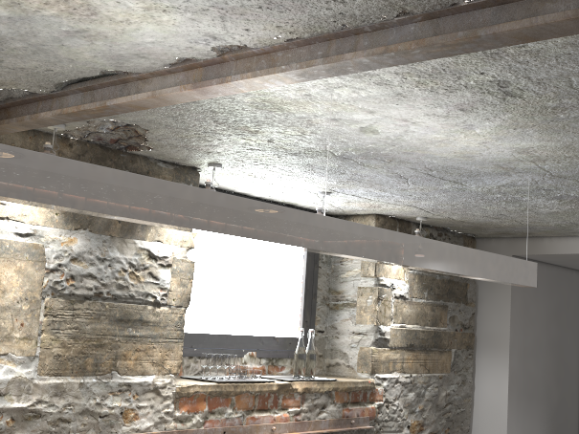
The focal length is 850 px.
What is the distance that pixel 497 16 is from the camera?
191cm

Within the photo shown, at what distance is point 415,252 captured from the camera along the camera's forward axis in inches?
120

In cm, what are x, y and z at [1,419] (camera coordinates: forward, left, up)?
(348, 117, -82)

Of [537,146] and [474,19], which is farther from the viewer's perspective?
[537,146]

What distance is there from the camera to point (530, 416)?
6527mm

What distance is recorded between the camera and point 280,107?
3002mm

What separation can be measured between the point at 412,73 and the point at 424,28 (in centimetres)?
46

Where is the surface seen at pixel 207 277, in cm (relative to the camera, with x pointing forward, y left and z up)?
(491, 47, -35)

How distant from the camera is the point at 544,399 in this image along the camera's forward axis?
265 inches

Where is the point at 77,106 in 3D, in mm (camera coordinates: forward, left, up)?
(2872, 711, 372)

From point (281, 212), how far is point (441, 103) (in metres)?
0.70

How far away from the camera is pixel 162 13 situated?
2.14 metres

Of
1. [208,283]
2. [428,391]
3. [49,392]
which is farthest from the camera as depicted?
[428,391]

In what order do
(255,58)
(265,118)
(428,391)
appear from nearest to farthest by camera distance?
(255,58), (265,118), (428,391)

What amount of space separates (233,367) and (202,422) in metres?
0.41

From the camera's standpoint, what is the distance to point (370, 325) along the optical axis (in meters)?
5.52

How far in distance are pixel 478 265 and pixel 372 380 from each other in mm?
2199

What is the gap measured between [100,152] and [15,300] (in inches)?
30.6

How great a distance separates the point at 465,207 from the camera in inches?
200

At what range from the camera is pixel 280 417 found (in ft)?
15.6

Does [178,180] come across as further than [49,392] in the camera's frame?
Yes

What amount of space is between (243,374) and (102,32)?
2.73 meters

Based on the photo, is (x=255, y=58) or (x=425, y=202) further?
(x=425, y=202)
